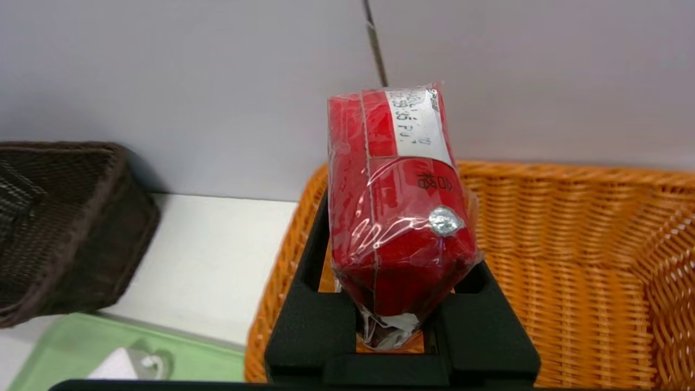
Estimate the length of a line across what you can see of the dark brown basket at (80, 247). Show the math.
True size ≈ 18.4 cm
Edge pixels: (79, 143), (79, 311)
Size in the image = 311 - 143 = 168 px
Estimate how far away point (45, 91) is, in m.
0.338
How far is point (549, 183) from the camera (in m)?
0.255
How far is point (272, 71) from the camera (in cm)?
25.0
